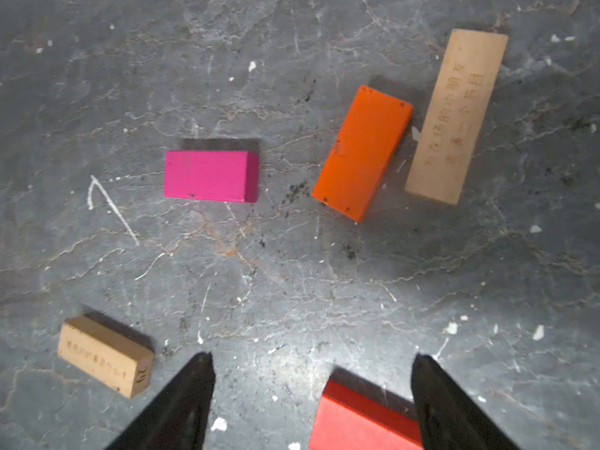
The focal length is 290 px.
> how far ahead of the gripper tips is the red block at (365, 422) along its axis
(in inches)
0.8 inches
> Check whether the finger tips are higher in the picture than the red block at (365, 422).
Yes
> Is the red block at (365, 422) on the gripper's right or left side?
Right
